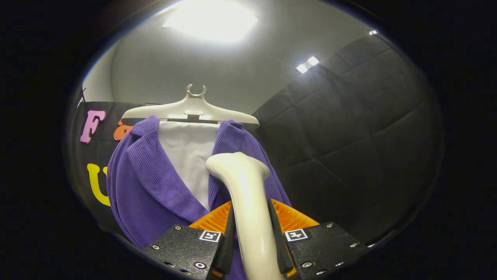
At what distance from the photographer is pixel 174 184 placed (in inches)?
5.93

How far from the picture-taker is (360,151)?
1.315ft

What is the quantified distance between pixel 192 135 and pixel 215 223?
0.198 m

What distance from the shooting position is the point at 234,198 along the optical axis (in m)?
0.121

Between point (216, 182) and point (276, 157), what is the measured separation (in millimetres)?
679

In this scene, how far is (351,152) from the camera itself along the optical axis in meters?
0.441

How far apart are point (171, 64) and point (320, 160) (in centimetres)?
241.6

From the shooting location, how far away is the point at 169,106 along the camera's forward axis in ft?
0.832

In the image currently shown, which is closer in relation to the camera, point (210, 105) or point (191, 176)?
point (191, 176)

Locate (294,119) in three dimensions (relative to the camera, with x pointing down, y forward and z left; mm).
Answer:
(-177, 742, -259)

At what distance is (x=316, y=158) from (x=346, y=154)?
164 millimetres

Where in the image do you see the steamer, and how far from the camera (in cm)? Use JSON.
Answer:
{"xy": [248, 202], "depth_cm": 11.2}

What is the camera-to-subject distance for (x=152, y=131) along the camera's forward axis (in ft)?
0.567

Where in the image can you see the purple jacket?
[143, 187]

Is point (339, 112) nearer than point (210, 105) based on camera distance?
No

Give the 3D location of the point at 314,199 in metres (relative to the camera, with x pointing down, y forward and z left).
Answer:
(0.323, 0.544, -0.321)

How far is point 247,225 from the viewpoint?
3.60 inches

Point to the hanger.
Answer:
[190, 110]

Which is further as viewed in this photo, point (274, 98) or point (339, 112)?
point (274, 98)

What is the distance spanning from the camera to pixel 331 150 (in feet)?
1.719
